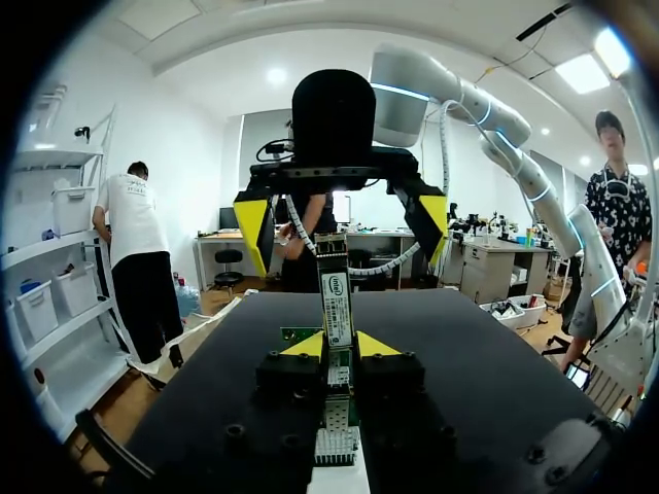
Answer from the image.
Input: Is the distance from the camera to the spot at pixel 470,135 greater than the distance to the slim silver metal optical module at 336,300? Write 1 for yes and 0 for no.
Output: 1
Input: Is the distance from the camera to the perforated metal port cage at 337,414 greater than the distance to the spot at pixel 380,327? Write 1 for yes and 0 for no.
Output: 0
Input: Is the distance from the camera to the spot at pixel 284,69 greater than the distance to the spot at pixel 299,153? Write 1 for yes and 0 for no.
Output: 1
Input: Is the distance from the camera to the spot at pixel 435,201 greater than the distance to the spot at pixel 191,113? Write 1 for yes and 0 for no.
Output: 0
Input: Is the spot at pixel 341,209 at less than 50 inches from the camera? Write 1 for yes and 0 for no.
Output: 0
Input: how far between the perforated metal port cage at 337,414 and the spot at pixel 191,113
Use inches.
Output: 123.0 inches
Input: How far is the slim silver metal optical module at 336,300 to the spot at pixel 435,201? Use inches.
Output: 3.2 inches
